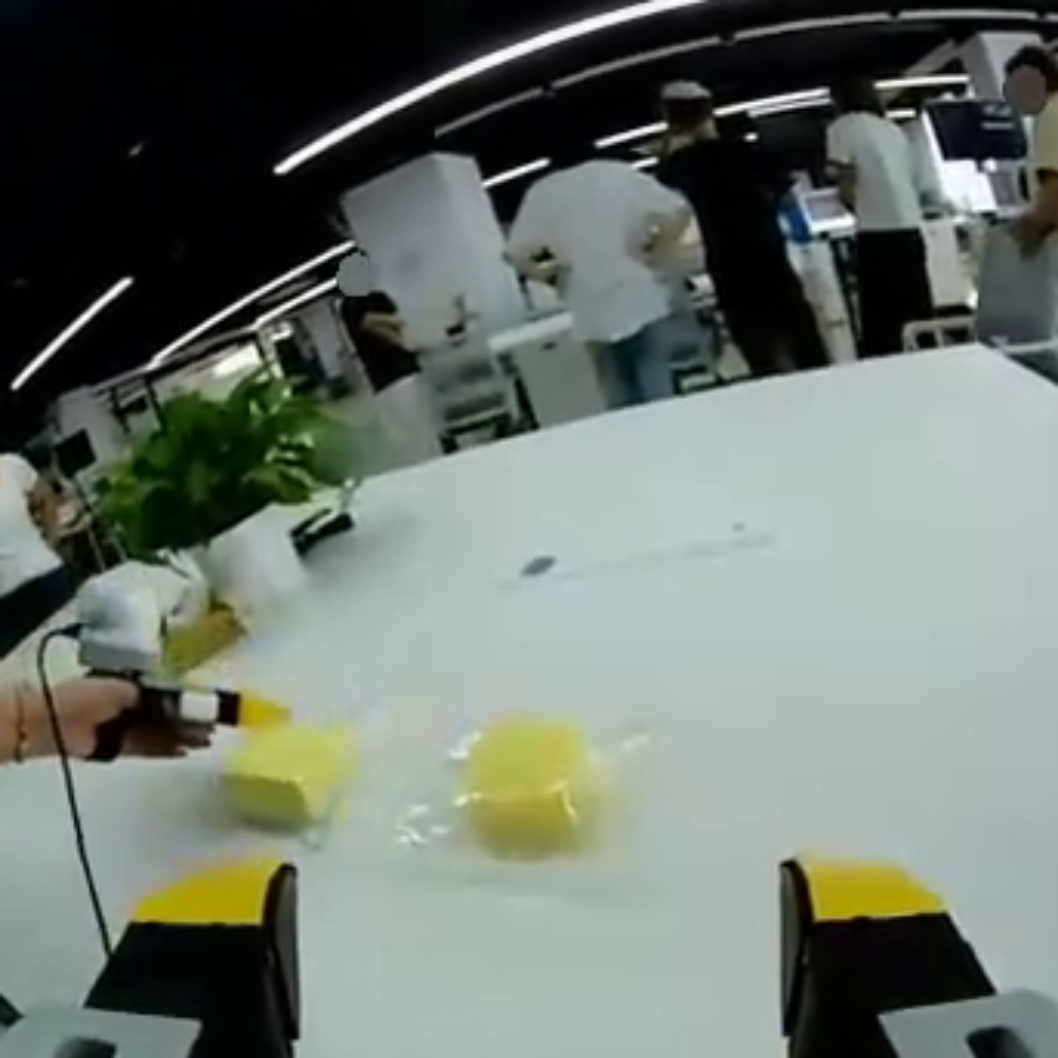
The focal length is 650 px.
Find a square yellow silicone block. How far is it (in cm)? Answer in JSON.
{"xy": [291, 772], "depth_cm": 42.0}
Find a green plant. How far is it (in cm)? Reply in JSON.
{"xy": [220, 458], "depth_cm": 78.2}
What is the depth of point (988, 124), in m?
2.124
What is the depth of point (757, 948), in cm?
25.0
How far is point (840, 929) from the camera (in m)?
0.079
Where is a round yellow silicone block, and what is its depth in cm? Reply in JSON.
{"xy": [538, 788], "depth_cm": 34.4}
